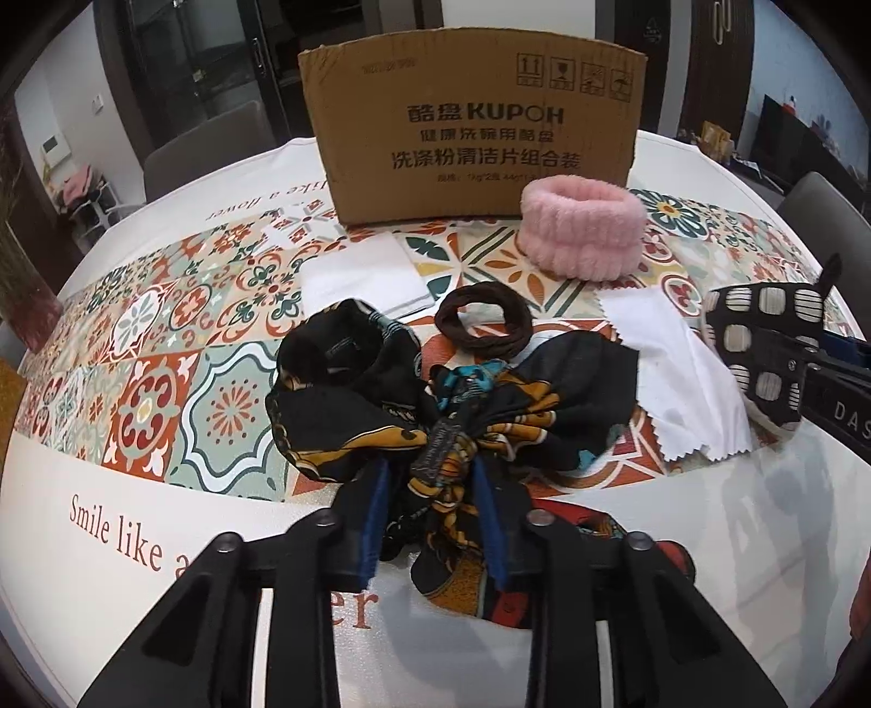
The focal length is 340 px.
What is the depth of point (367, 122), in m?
0.169
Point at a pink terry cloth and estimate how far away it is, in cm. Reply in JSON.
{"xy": [582, 230], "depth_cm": 16.5}
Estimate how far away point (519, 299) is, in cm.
16.1
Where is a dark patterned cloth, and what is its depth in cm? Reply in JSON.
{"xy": [349, 396], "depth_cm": 11.6}
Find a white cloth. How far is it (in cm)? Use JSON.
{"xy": [373, 271], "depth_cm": 20.4}
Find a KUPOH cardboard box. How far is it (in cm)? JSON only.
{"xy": [428, 121], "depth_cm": 17.0}
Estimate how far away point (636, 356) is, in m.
0.151
